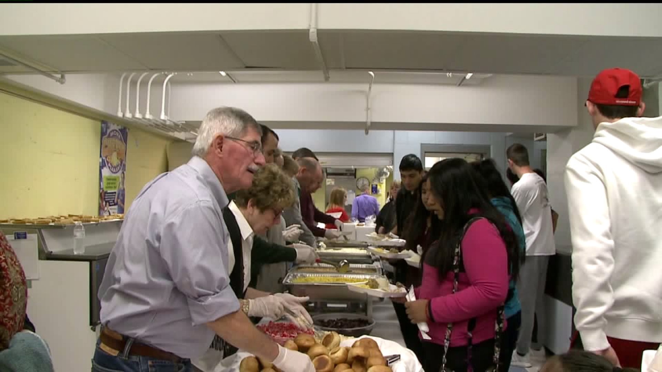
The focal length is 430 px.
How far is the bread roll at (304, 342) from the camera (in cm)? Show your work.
Endpoints: (294, 342), (316, 342)
Real span ≈ 6.9 cm
Apparent span = 316 − 294 = 22 px
Depth = focal length × real span / apparent span = 430 × 6.9 / 22 = 134.9 cm
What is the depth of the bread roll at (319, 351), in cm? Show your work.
Endpoints: (307, 353), (326, 347)
Real span ≈ 6.2 cm
Apparent span = √((326 − 307)² + (353 − 347)²) = 20 px
Depth = focal length × real span / apparent span = 430 × 6.2 / 20 = 133.3 cm
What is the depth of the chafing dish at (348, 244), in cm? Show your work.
Endpoints: (324, 243), (367, 244)
Real span ≈ 36.8 cm
Apparent span = √((367 − 324)² + (244 − 243)²) = 43 px
Depth = focal length × real span / apparent span = 430 × 36.8 / 43 = 368.0 cm
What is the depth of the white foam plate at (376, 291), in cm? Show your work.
Endpoints: (347, 287), (405, 294)
Real span ≈ 23.7 cm
Apparent span = √((405 − 347)² + (294 − 287)²) = 58 px
Depth = focal length × real span / apparent span = 430 × 23.7 / 58 = 175.7 cm
